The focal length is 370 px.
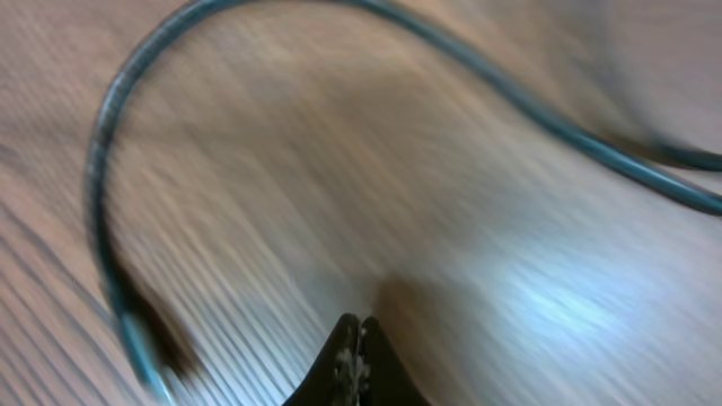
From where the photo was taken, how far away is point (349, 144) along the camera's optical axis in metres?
0.12

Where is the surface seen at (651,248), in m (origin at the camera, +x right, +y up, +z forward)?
(0.082, -0.013, 0.103)

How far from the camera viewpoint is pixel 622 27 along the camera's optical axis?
10.8cm

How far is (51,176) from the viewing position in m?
0.13

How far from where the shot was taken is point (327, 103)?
0.386 feet

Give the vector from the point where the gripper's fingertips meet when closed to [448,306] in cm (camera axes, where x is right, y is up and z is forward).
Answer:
(2.7, 0.3, 1.4)

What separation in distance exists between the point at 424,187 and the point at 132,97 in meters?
0.10

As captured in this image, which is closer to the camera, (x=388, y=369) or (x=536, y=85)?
(x=388, y=369)

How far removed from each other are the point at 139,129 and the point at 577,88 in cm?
14.2

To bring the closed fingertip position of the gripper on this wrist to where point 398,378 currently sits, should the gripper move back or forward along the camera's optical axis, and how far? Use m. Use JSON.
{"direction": "back", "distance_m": 0.034}

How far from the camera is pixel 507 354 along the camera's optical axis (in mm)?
106

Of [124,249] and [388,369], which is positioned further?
[124,249]

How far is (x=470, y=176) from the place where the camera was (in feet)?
0.36

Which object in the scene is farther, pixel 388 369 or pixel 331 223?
pixel 331 223

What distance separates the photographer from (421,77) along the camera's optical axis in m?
0.12

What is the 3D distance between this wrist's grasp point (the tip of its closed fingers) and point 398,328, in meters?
0.02

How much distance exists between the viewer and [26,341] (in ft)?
0.41

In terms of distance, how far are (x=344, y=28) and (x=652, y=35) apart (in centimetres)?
9.3

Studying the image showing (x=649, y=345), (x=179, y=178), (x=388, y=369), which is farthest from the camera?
(x=179, y=178)

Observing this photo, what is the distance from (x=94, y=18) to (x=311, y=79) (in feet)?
0.28

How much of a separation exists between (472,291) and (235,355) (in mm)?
77

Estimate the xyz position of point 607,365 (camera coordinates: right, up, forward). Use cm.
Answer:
(7.0, -4.6, 10.3)

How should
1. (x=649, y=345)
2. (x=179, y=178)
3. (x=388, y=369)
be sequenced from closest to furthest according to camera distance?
1. (x=388, y=369)
2. (x=649, y=345)
3. (x=179, y=178)

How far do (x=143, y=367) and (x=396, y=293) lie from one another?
0.09 meters

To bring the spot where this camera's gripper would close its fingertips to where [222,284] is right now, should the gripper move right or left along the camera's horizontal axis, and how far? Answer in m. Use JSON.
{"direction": "left", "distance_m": 0.044}

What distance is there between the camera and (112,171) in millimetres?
125

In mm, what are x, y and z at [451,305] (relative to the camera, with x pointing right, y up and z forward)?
(27, -30, 109)
